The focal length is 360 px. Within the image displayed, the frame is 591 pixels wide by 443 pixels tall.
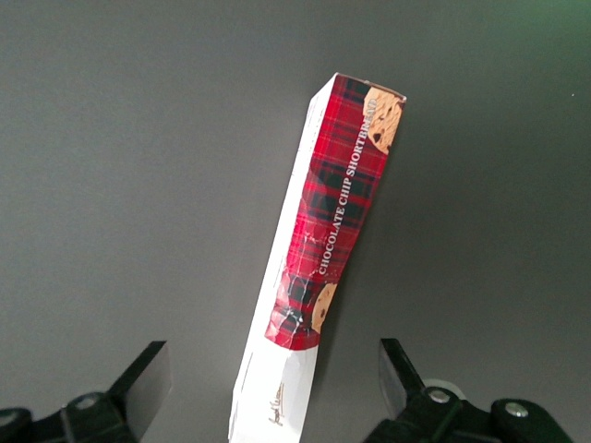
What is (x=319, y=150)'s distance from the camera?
0.585 feet

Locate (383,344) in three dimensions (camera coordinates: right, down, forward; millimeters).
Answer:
(33, 46, 139)

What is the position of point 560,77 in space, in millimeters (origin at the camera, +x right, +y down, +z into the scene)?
(206, -117, 281)

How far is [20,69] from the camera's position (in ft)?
0.74

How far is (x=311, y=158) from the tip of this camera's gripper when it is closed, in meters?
0.09

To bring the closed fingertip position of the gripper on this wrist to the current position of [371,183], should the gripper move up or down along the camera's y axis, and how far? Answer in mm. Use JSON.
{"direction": "up", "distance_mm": 75}

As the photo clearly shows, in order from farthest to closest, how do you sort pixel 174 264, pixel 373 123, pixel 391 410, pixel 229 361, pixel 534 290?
pixel 534 290 → pixel 229 361 → pixel 174 264 → pixel 373 123 → pixel 391 410

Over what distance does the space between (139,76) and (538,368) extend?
41.4cm

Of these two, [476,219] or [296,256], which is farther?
[476,219]

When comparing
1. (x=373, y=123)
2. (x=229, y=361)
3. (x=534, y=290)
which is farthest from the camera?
(x=534, y=290)

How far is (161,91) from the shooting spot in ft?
0.79

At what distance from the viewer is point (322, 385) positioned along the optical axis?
302mm

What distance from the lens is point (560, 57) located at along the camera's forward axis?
27.7cm

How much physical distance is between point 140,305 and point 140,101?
14.6cm

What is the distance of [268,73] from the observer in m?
0.25

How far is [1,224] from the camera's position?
242 mm

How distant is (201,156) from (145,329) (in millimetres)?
138

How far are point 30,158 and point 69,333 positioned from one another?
0.13 meters

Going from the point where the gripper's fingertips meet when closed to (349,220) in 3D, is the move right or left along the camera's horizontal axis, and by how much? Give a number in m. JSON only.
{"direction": "right", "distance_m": 0.039}

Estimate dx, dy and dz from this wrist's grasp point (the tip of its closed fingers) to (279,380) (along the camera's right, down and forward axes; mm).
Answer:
(2, 32, 31)

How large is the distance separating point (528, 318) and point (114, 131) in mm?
371

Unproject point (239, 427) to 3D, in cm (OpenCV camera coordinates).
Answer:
(-3.4, 11.9, 20.9)

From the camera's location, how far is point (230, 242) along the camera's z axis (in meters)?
0.27

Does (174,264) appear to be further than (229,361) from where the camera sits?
No

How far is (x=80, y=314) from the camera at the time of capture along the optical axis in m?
0.26

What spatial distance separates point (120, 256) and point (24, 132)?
10.0 centimetres

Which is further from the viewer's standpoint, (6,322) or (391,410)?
(6,322)
